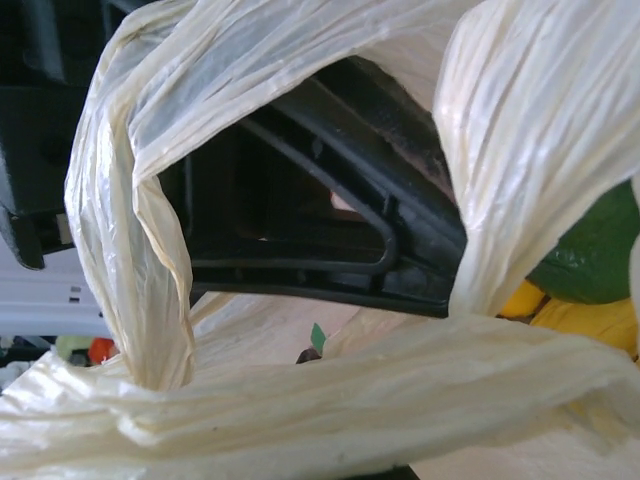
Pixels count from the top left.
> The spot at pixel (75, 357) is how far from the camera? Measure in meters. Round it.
0.98 m
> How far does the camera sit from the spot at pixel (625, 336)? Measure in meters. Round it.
0.20 m
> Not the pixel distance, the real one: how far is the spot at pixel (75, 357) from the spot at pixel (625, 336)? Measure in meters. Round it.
1.12 m
